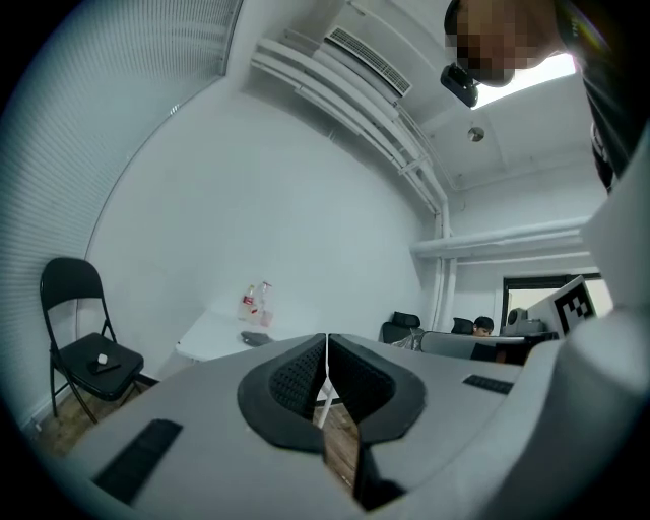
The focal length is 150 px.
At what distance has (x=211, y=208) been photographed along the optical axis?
85.5cm

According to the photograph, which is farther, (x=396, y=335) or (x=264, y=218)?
(x=396, y=335)

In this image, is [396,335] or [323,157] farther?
[396,335]

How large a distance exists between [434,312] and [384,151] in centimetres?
209.7

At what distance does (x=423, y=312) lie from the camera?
2.035 metres

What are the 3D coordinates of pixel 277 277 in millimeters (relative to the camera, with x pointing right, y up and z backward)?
(-350, -127, -1086)

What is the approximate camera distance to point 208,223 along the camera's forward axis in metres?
0.845

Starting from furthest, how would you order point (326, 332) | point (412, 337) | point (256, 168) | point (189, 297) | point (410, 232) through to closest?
point (410, 232)
point (412, 337)
point (326, 332)
point (256, 168)
point (189, 297)

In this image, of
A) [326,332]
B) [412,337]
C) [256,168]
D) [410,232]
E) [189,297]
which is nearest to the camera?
[189,297]

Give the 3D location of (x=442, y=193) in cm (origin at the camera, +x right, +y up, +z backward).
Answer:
(164.0, 94.5, -174.1)

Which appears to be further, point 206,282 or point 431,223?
point 431,223

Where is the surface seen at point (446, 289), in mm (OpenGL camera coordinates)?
(1619, -395, -1720)

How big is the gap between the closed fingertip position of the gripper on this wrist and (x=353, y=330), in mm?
1506

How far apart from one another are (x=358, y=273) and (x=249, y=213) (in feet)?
3.603

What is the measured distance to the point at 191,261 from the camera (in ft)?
2.562

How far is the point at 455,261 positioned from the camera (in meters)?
1.716

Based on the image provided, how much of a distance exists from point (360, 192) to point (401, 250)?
0.956 meters

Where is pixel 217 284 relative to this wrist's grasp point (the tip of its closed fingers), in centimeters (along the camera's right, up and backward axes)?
(-70.8, -10.5, -75.8)

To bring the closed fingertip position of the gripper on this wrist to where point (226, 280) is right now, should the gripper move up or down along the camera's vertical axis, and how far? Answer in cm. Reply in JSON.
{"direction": "down", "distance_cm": 8.0}

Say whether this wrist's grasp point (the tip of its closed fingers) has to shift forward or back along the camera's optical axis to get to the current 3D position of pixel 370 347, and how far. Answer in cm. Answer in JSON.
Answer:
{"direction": "back", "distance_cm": 2.5}

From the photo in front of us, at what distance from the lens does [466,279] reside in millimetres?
1547

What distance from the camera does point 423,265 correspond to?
223.1cm

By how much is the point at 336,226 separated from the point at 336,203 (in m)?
0.233

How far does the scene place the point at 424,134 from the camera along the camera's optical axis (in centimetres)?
136.4

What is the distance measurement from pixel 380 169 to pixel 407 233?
0.981 meters

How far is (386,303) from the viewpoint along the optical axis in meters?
1.712

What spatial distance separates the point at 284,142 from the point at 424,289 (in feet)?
8.711
